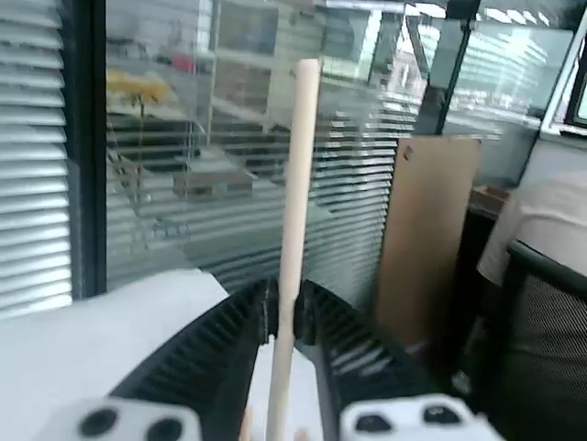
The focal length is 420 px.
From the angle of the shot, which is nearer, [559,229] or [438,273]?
[559,229]

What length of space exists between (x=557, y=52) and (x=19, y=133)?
2002mm

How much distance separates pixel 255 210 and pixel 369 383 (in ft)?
2.682

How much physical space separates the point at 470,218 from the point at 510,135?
1.548 ft

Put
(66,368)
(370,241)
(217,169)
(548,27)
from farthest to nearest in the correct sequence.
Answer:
1. (548,27)
2. (370,241)
3. (217,169)
4. (66,368)

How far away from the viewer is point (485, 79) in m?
1.399

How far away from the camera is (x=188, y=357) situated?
0.094 meters

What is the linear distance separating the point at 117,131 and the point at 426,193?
873 mm

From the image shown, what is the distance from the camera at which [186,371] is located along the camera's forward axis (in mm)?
90

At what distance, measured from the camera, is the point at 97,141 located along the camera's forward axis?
0.630m

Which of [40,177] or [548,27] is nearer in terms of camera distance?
[40,177]

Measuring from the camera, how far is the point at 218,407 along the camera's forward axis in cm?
8.2

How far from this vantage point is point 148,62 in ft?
2.179

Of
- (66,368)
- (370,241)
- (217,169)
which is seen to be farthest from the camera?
(370,241)

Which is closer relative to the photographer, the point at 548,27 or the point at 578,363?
the point at 578,363

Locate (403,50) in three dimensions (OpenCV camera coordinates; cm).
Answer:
(29.0, -41.3, 105.6)

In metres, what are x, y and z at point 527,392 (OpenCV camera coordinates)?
(0.407, 0.303, 0.709)

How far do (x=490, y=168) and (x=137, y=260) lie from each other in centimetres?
141.9

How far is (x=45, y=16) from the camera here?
55.0 cm

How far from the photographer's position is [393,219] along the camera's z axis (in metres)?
1.139

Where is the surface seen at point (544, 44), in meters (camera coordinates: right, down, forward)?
(1.009, -0.668, 1.643)

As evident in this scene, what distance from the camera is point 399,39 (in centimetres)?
103.5

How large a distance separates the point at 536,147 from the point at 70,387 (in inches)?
83.02
